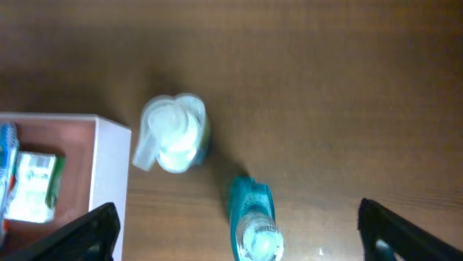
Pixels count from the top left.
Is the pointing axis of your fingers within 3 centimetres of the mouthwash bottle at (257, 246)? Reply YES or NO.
NO

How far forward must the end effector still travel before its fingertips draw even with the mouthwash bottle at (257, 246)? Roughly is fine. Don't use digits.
four centimetres

